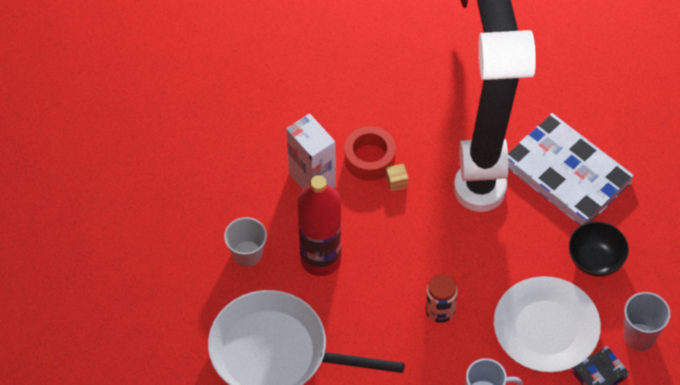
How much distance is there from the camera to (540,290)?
3.659 metres

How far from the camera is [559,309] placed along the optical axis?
364.5cm

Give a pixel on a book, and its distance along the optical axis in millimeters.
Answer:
[568,170], 3786 millimeters

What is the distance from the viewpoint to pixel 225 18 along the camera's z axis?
404.5 centimetres

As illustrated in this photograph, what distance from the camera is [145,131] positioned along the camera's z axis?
388.3 centimetres

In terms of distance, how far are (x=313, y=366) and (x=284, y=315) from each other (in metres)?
0.144

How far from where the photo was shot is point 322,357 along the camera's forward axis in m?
3.544

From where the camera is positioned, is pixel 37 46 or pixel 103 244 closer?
pixel 103 244

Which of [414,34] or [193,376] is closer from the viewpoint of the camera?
[193,376]

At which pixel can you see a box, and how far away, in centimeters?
(310, 152), 363.7 centimeters

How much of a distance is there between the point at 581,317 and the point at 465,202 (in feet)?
1.171

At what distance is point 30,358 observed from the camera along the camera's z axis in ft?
11.800

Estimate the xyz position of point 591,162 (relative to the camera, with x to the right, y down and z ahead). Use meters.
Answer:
(0.547, -0.065, 3.797)

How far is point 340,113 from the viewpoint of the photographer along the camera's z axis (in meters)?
3.906

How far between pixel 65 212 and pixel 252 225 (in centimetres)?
41.9

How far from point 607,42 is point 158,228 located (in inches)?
44.00

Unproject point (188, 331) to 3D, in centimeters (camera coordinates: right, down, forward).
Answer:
(-31.4, 28.9, 362.6)

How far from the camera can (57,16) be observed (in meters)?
4.050
